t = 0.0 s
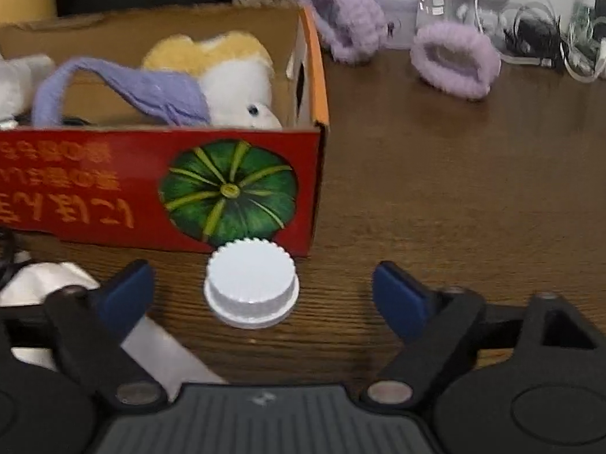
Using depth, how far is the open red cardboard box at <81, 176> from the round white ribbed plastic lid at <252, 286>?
0.089 metres
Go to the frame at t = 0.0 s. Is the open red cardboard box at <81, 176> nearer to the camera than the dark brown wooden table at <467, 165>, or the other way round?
the open red cardboard box
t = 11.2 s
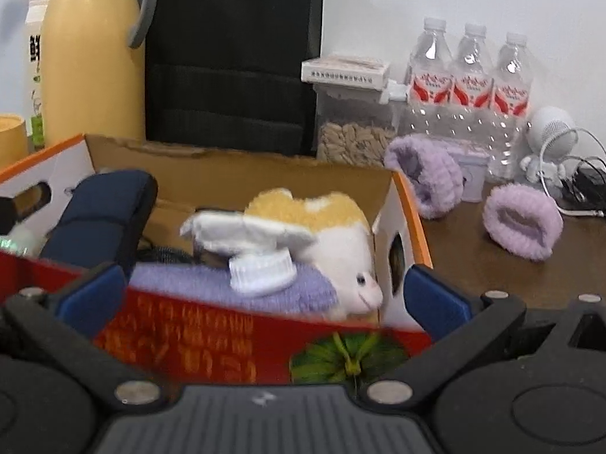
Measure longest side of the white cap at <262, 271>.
0.039 metres
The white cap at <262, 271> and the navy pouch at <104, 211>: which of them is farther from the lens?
the navy pouch
